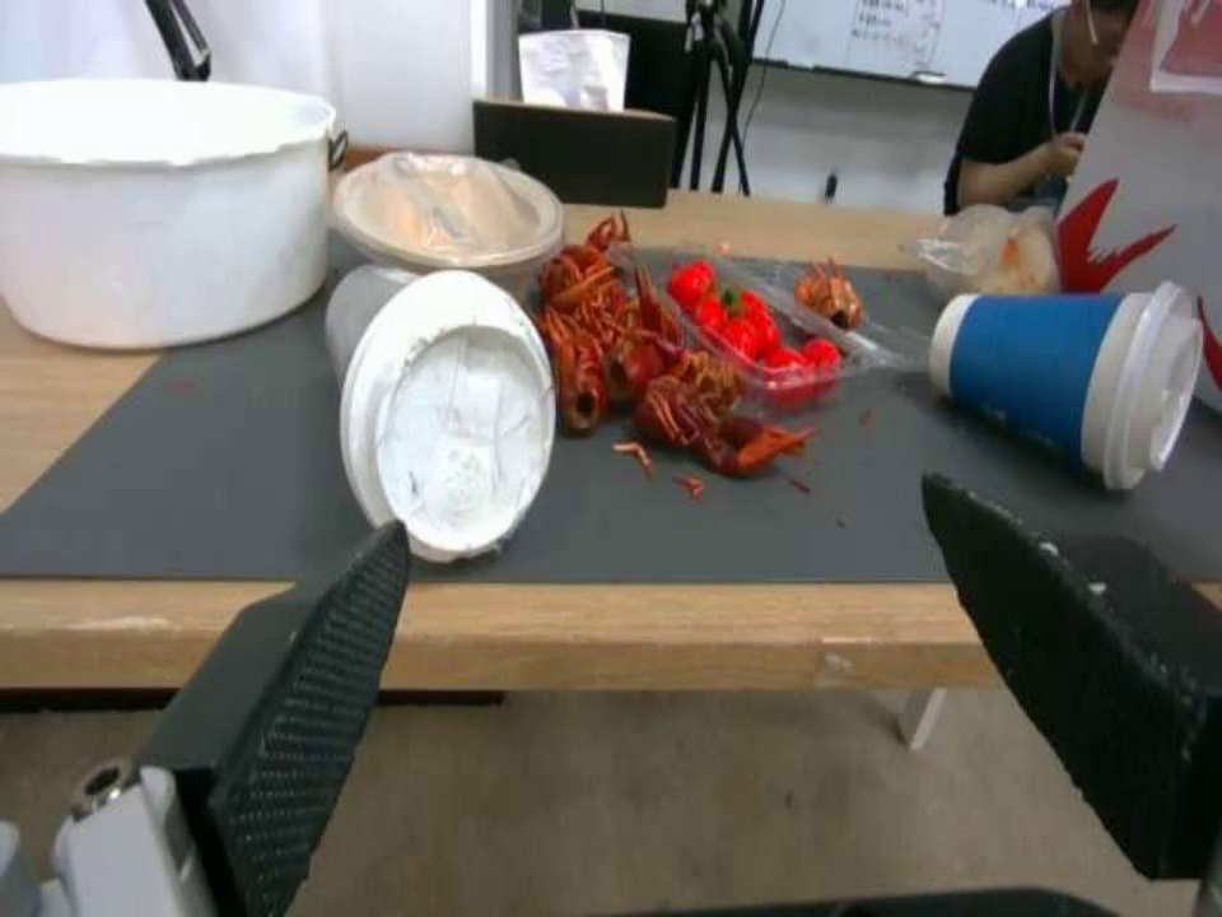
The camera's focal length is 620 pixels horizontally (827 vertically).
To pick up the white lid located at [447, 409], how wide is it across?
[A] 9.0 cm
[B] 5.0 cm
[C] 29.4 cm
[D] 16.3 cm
[A] 9.0 cm
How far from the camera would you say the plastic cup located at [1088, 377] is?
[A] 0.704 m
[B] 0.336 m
[B] 0.336 m
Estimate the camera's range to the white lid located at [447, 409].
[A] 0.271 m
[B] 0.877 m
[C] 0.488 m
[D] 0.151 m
[A] 0.271 m
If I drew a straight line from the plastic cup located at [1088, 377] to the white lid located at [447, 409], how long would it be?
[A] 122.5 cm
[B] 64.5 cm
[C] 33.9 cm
[C] 33.9 cm
